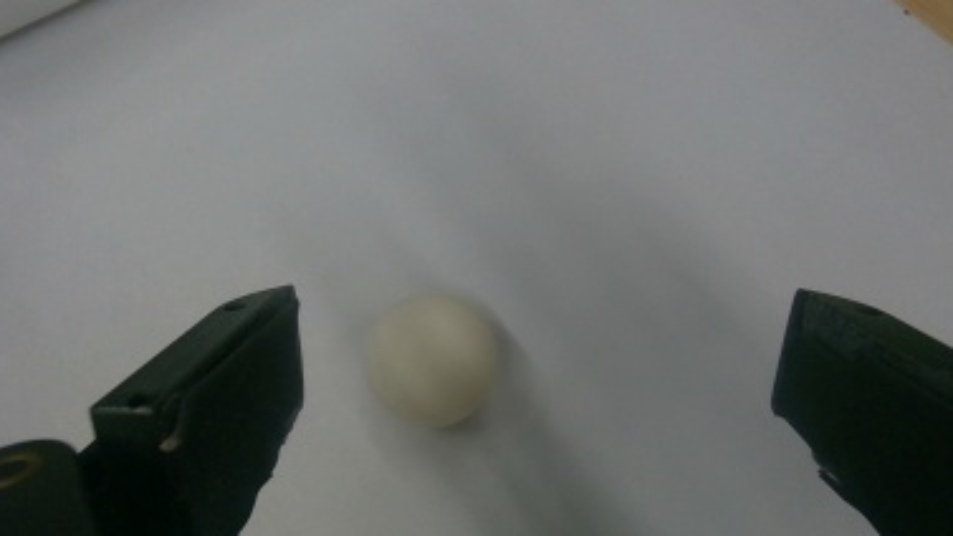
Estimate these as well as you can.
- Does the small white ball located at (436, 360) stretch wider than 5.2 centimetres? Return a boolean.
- False
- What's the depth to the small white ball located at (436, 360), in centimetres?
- Approximately 15.1 centimetres.
